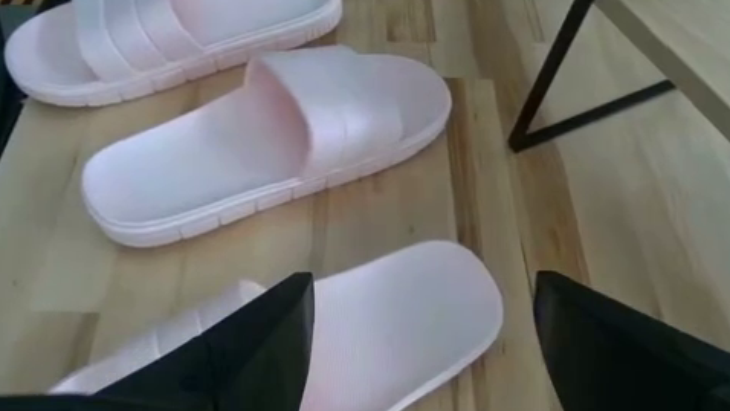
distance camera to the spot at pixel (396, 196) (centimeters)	35
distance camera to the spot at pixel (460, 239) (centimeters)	33
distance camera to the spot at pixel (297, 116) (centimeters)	31
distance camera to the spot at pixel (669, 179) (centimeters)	37
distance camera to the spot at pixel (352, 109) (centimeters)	31
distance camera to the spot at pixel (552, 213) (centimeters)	35
